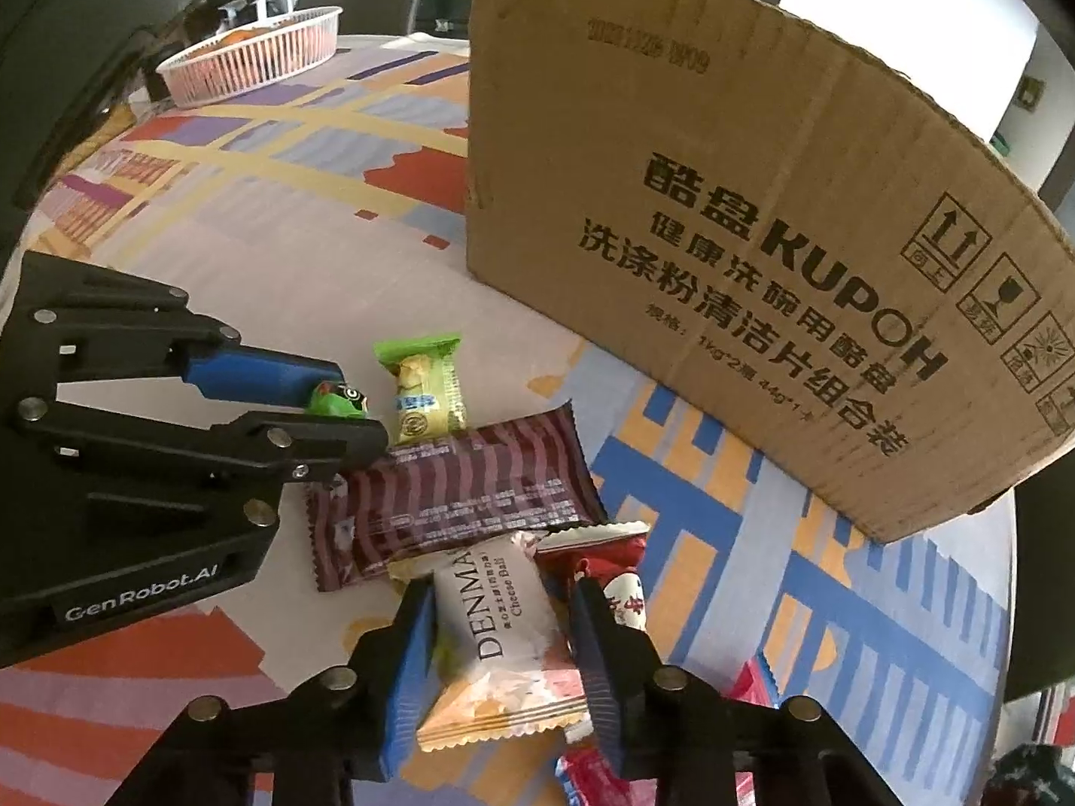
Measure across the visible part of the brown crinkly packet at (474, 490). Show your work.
True size ≈ 9.3 cm
Opposite edges: (311, 531), (584, 463)
Size in pixels = √((584 - 311)² + (531 - 463)²) = 281 px
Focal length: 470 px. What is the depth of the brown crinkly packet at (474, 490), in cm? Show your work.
Distance from the camera = focal length × true size / size in pixels = 470 × 9.3 / 281 = 15.6 cm
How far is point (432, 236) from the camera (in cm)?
21.4
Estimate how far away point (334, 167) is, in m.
0.247
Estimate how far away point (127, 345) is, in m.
0.093
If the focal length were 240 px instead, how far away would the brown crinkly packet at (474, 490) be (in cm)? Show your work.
Distance from the camera = focal length × true size / size in pixels = 240 × 9.3 / 281 = 7.9 cm
